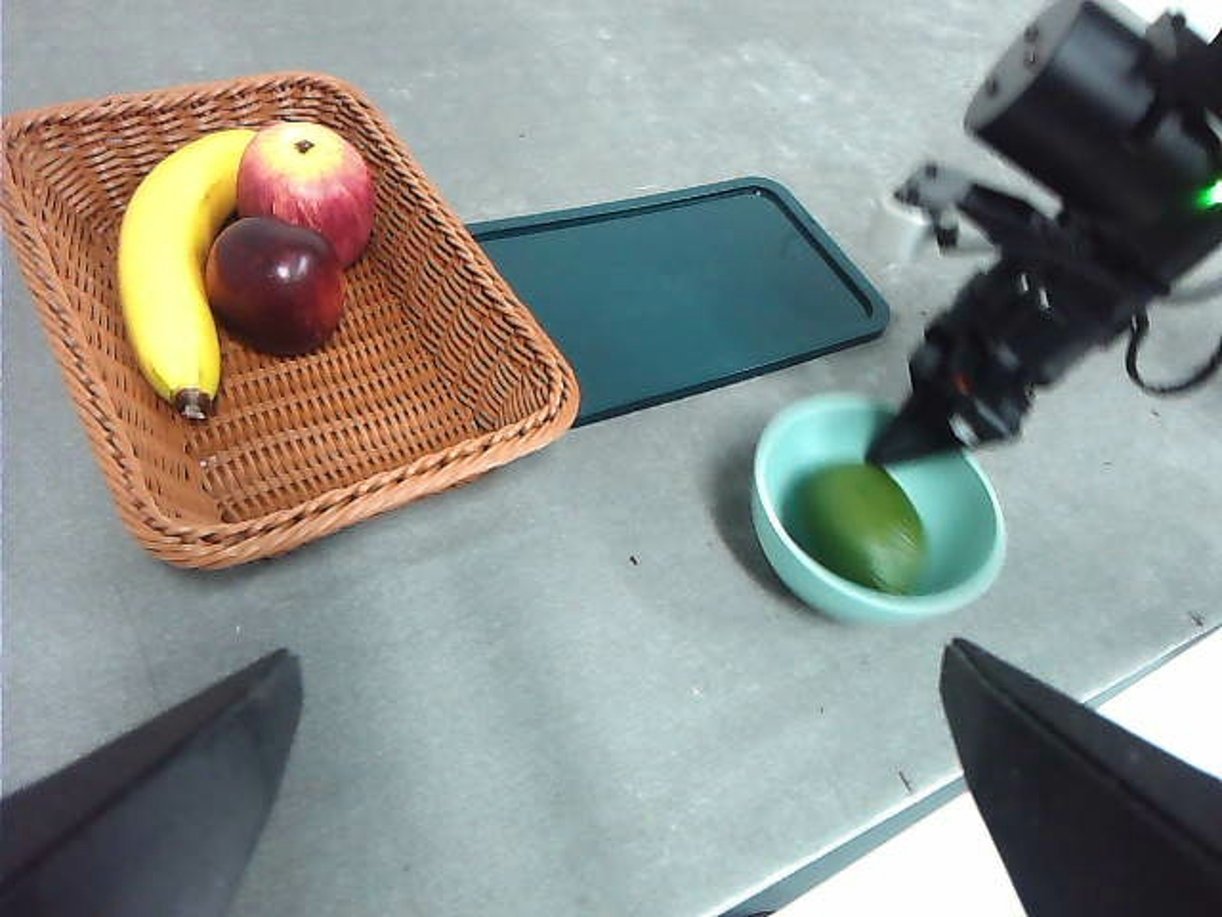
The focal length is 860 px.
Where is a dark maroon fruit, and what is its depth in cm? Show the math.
Position in the image: (272, 276)
Opposite edges: (252, 346), (296, 226)
Size in the image = √((296 - 252)² + (346 - 226)²) = 128 px
True size ≈ 6.4 cm
Distance from the camera = focal length · true size / size in the image = 860 · 6.4 / 128 = 43.0 cm
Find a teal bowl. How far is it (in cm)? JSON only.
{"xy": [965, 558], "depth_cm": 43.4}
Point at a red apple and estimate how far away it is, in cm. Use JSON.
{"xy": [308, 176], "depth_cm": 43.1}
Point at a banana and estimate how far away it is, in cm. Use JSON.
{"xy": [165, 256], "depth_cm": 41.2}
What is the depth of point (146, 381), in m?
0.397
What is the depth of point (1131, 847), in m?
0.082
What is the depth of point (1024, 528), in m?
0.500
